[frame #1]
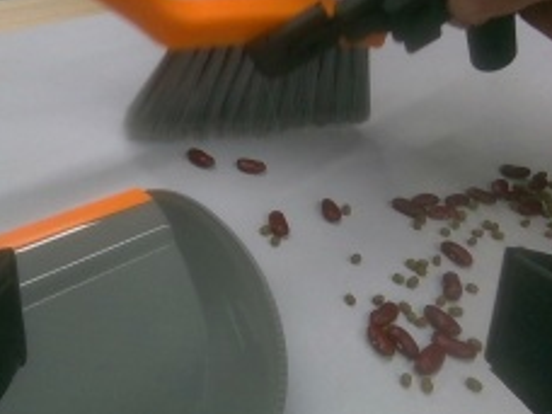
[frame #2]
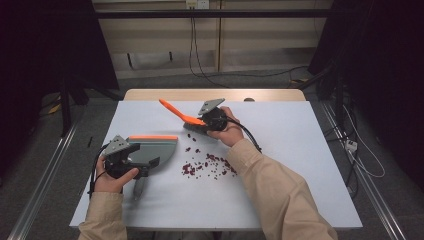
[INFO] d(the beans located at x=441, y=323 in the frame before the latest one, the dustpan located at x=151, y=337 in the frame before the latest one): 121 millimetres
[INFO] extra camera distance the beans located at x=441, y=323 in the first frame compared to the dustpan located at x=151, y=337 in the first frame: 38 millimetres
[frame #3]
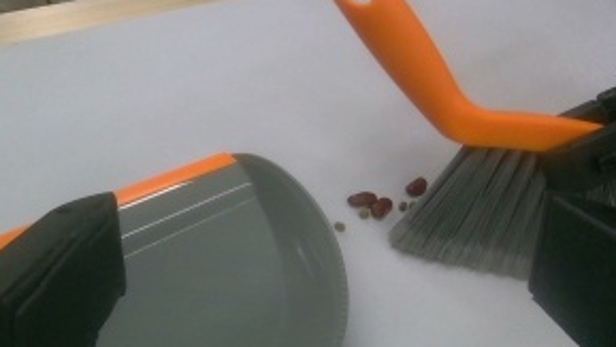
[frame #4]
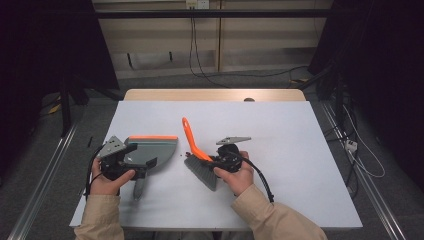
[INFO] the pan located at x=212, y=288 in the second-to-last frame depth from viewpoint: 202 millimetres
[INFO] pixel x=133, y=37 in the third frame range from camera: 354 millimetres
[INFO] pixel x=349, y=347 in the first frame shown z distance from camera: 211 millimetres
